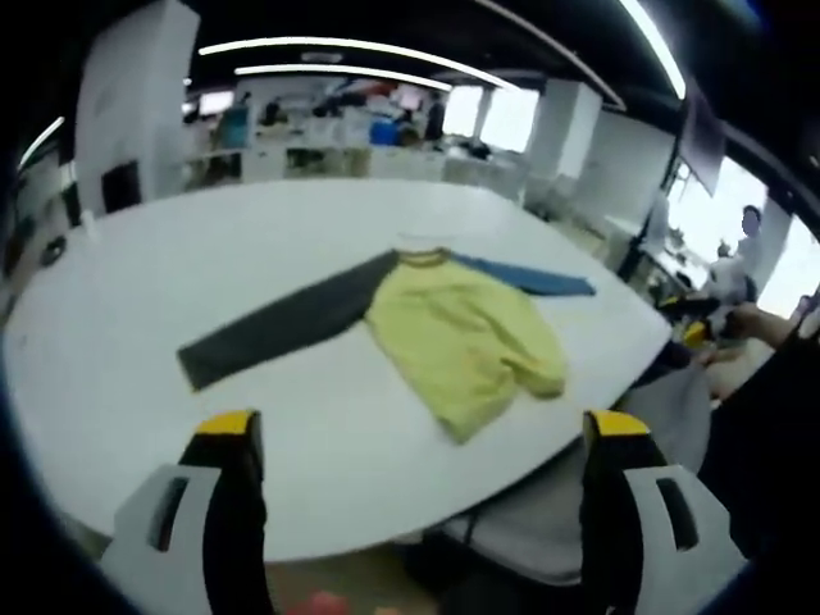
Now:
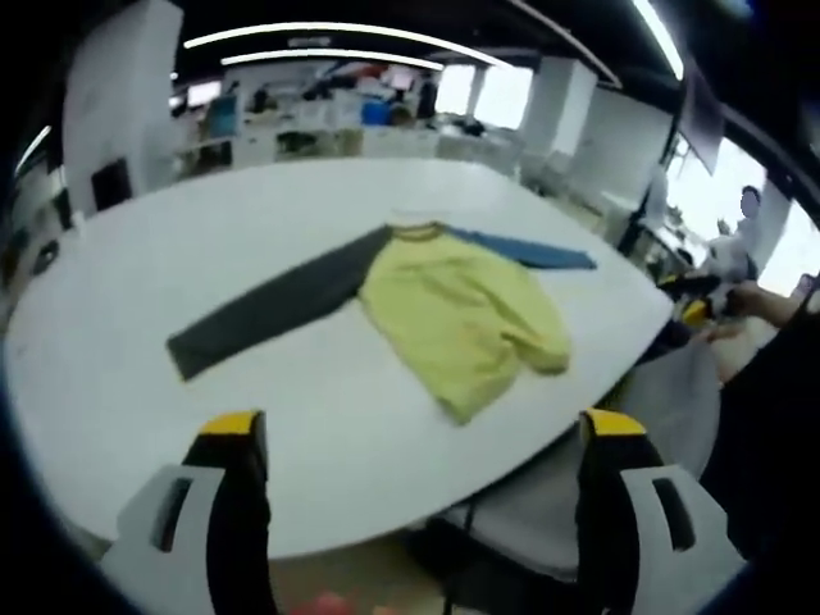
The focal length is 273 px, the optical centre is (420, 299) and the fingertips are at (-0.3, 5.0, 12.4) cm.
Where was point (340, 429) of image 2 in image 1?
[343, 444]
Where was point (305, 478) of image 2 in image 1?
[306, 488]
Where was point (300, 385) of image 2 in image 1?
[306, 401]
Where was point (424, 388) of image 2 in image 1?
[427, 409]
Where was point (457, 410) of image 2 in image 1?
[456, 430]
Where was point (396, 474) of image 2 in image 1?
[397, 488]
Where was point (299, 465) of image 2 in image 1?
[300, 476]
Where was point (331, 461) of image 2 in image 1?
[332, 474]
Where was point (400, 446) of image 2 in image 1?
[402, 462]
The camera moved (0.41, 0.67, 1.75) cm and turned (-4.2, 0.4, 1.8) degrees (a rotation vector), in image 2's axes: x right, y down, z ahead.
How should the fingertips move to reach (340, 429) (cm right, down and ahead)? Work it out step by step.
Match in image 1: (343, 444)
Lens distortion: too large to triangulate
Depth: about 24.9 cm
Right of the camera: about -8.2 cm
Down from the camera: about 13.4 cm
From the fingertips = (right, down, depth) - fingertips = (-8.2, 13.4, 24.9) - (-0.3, 5.0, 12.4) = (-7.9, 8.4, 12.5) cm
Between the fingers? no
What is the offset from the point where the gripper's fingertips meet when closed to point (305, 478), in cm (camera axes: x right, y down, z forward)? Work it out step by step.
Match in image 1: (306, 488)
Lens distortion: too large to triangulate
Depth: about 20.1 cm
Right of the camera: about -10.9 cm
Down from the camera: about 17.0 cm
From the fingertips = (right, down, depth) - fingertips = (-10.9, 17.0, 20.1) - (-0.3, 5.0, 12.4) = (-10.6, 12.0, 7.7) cm
Between the fingers? no
